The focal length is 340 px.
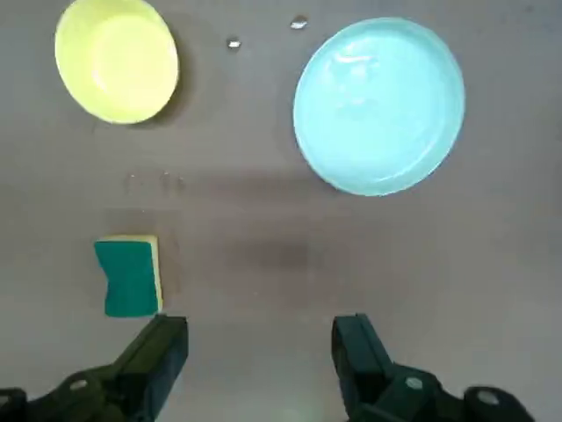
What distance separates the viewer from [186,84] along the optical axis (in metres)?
0.376

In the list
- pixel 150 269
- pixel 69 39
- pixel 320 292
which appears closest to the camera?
pixel 69 39

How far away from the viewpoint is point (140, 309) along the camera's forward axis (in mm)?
423

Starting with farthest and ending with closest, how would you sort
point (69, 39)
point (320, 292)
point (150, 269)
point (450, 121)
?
point (320, 292)
point (150, 269)
point (450, 121)
point (69, 39)

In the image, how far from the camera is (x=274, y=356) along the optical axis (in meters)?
0.479

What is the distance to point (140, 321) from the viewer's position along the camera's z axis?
0.463m

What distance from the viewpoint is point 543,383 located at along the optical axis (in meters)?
0.493

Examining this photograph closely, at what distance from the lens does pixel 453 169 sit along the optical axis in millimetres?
403

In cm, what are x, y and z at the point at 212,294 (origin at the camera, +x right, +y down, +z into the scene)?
(-9.5, 10.6, 45.0)

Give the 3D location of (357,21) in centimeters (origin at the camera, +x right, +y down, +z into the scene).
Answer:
(7.9, -20.5, 35.8)

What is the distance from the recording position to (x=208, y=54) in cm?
36.7

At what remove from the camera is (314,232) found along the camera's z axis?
42.5 cm

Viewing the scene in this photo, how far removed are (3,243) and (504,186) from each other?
2.067ft

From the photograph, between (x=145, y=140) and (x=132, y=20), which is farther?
(x=145, y=140)

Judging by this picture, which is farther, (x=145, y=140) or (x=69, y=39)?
(x=145, y=140)

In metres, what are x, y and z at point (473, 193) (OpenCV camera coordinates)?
(0.231, -0.025, 0.411)

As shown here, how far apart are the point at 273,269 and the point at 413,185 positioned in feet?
0.661

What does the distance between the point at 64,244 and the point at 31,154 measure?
0.116m

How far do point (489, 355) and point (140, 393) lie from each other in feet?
1.747

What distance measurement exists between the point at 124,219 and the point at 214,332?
193 millimetres

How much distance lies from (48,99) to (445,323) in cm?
56.7

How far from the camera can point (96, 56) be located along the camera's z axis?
358mm

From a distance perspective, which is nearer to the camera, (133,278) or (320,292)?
(133,278)
